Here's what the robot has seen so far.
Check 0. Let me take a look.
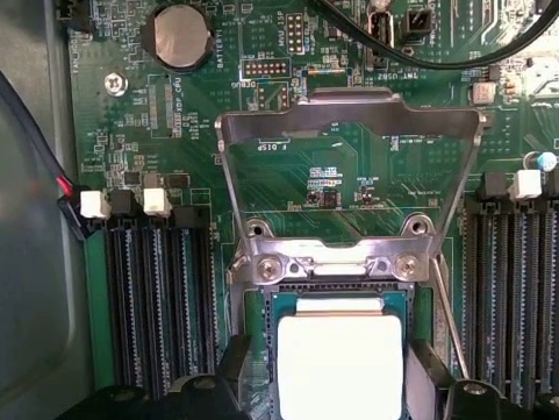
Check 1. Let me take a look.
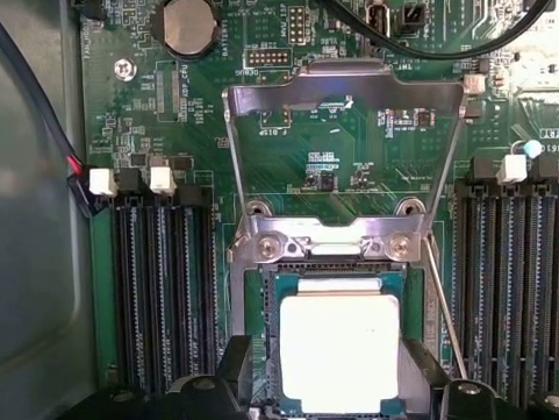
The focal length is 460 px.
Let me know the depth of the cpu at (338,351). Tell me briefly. Looks like 16.0 centimeters.
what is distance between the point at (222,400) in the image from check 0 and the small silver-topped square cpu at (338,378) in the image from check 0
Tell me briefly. Somewhere around 7.0 centimeters.
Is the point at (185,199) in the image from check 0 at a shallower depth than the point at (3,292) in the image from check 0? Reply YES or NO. NO.
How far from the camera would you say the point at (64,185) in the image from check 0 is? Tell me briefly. Roughly 15.0 centimeters from the viewpoint.
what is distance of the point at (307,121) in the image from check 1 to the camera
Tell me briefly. Roughly 16.5 centimeters from the viewpoint.
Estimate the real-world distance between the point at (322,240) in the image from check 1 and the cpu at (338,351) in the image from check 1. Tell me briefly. That's roughly 4.0 centimeters.
